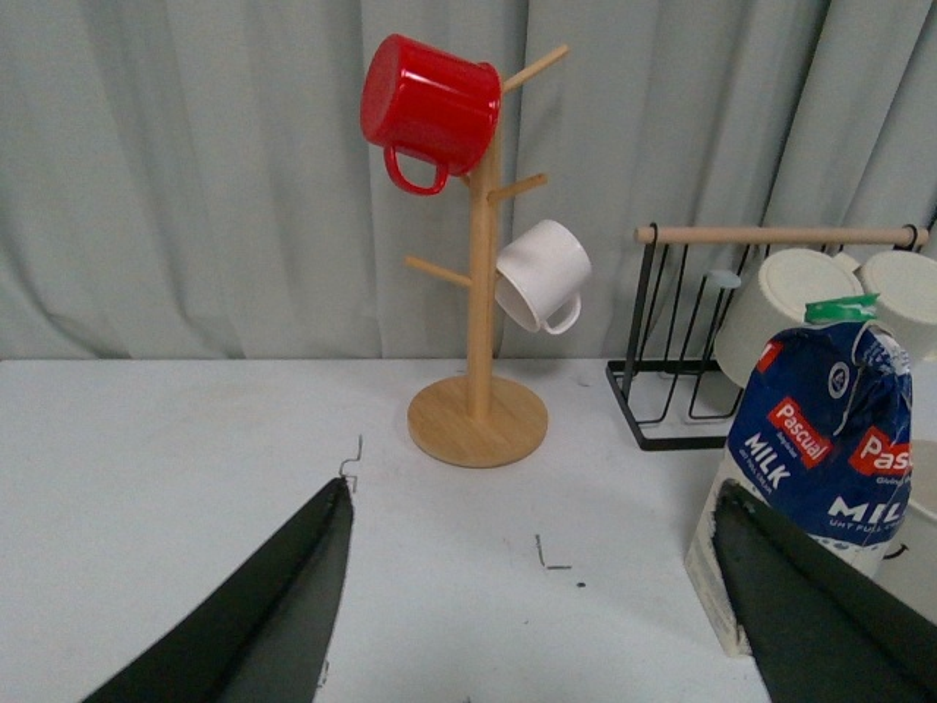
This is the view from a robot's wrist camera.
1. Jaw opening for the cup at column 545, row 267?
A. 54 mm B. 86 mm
B
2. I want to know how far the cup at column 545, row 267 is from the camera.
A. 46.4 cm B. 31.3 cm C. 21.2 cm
A
